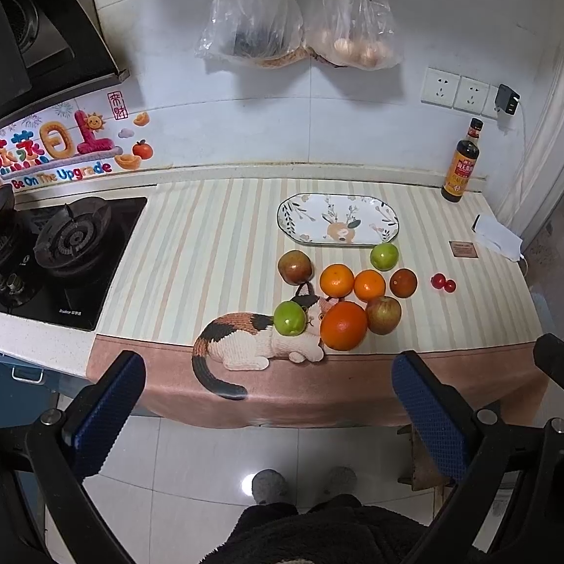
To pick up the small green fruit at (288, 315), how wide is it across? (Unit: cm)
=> 5.5 cm
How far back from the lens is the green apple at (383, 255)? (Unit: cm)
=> Approximately 56.4 cm.
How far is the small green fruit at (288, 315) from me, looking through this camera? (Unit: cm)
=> 50.0 cm from the camera.
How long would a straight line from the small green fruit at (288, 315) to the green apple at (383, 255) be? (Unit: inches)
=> I get 9.0 in.
